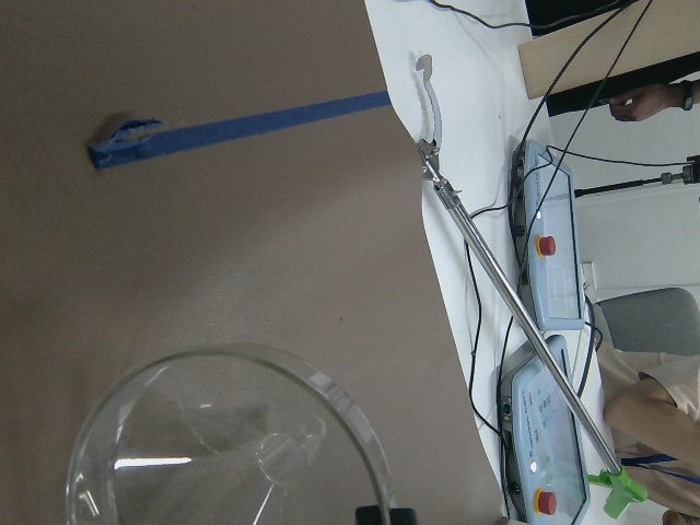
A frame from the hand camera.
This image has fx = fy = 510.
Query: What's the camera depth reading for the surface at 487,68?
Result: 72.8cm
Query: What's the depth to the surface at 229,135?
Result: 25.3cm
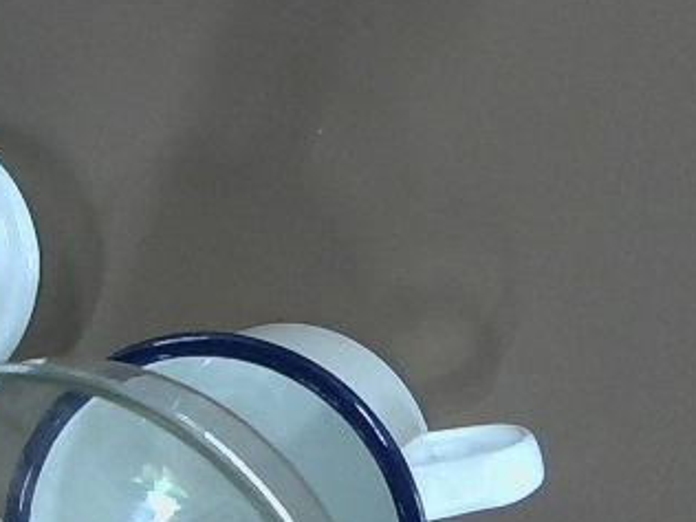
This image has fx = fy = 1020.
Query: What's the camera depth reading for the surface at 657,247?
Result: 33.4cm
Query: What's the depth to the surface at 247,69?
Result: 35.5cm
